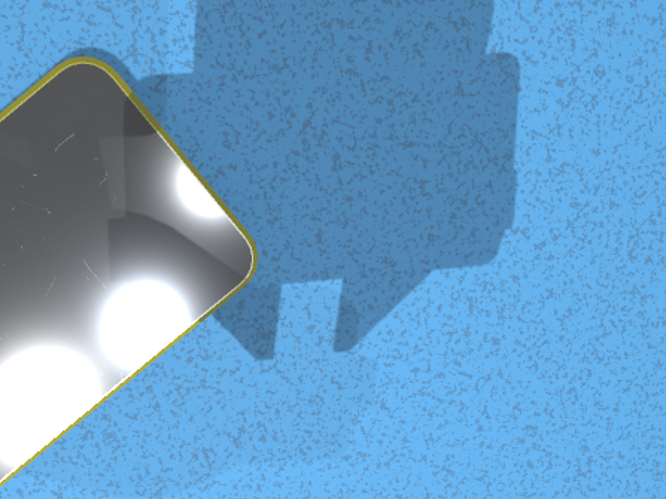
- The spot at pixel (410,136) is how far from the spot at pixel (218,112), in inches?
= 2.3
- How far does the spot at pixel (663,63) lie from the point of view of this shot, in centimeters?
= 22.6
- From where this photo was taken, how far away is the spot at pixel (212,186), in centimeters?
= 19.9
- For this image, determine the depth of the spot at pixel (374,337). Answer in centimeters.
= 21.9
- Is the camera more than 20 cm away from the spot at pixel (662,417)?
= Yes.
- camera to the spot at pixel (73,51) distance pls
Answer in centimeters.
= 18.5
